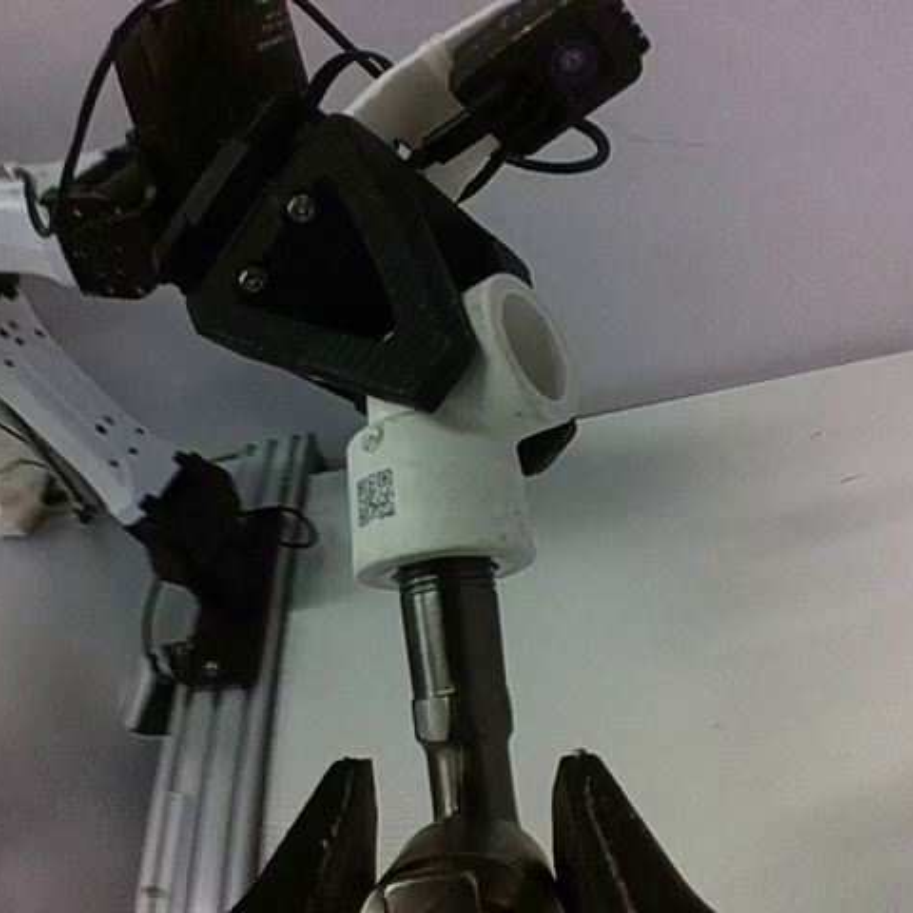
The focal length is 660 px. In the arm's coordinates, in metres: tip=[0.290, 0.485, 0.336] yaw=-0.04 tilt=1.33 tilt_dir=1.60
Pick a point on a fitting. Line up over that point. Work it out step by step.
Fitting: at (444, 466)
Spot straight below the gripper: (496, 814)
Error right in the image ≈ -0.001 m
Error up in the image ≈ 0.056 m
Image right, in the arm's axes = (cos(yaw), sin(yaw)) = (cos(-0.04), sin(-0.04)) = (0.999, -0.040)
Image up, in the arm's axes = (-sin(yaw), cos(yaw)) = (0.040, 0.999)
Move = error right × image right + error up × image up = -0.001 × (0.999, -0.040) + 0.056 × (0.040, 0.999) = (0.001, 0.056) m
New position = tip + move = (0.290, 0.485) + (0.001, 0.056) = (0.291, 0.541) m
Length of the move = √(0.001² + 0.056²) = 0.056 m
Lined up already (within 0.02 m)? 0.056 ≥ 0.02, so no
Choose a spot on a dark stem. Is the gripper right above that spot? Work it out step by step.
Dark stem: at (459, 697)
Spot straight below the gripper: (496, 814)
Error right in the image ≈ -0.006 m
Error up in the image ≈ 0.022 m
Image right, in the arm's axes = (cos(yaw), sin(yaw)) = (cos(-0.04), sin(-0.04)) = (0.999, -0.040)
Image up, in the arm's axes = (-sin(yaw), cos(yaw)) = (0.040, 0.999)
Move = error right × image right + error up × image up = -0.006 × (0.999, -0.040) + 0.022 × (0.040, 0.999) = (-0.005, 0.022) m
New position = tip + move = (0.290, 0.485) + (-0.005, 0.022) = (0.285, 0.507) m
Length of the move = √((-0.005)² + 0.022²) = 0.023 m
Lined up (within 0.02 m)? 0.023 ≥ 0.02, so no
